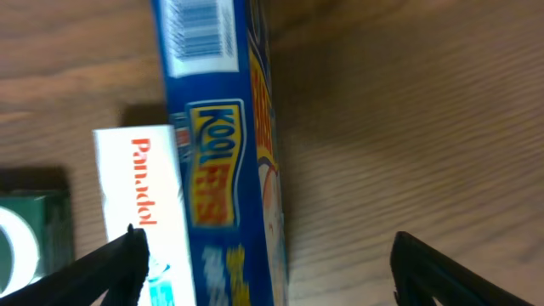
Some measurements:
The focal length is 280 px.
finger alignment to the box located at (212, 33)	left 1 in / up 3 in
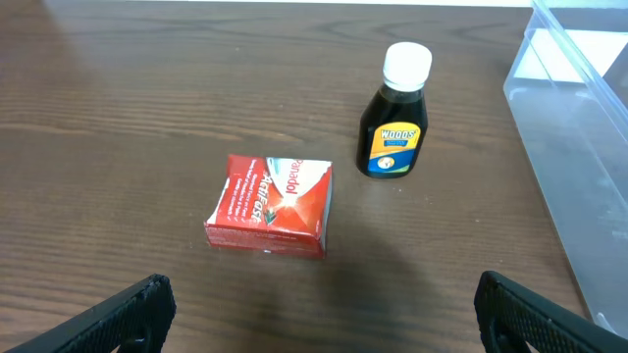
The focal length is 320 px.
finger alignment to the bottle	right 2 in / up 0 in
